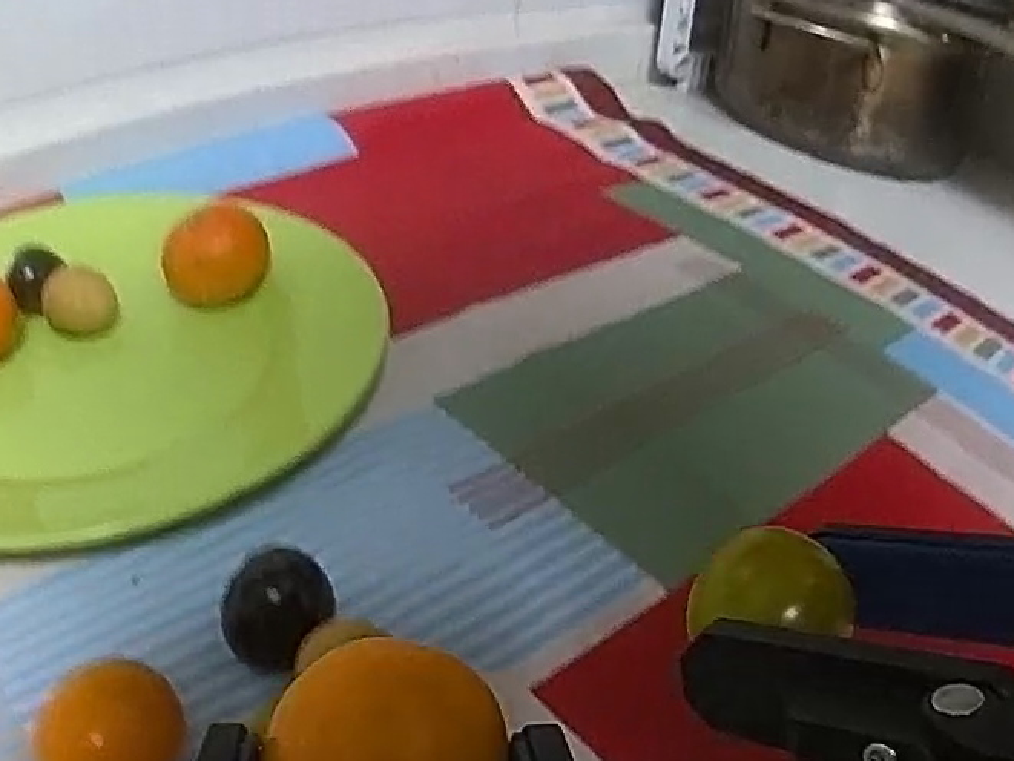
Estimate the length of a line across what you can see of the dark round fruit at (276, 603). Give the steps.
Actual size ≈ 3.0 cm
Edges: (235, 654), (313, 559)
Apparent size = √((313 - 235)² + (654 - 559)²) = 123 px
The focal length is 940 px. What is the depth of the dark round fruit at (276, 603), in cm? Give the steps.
Depth = focal length × actual size / apparent size = 940 × 3.0 / 123 = 22.9 cm
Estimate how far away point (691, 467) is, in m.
0.301
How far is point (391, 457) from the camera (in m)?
0.300
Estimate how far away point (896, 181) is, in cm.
52.1
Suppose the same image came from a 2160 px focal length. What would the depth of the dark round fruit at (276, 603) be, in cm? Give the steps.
Depth = focal length × actual size / apparent size = 2160 × 3.0 / 123 = 52.7 cm
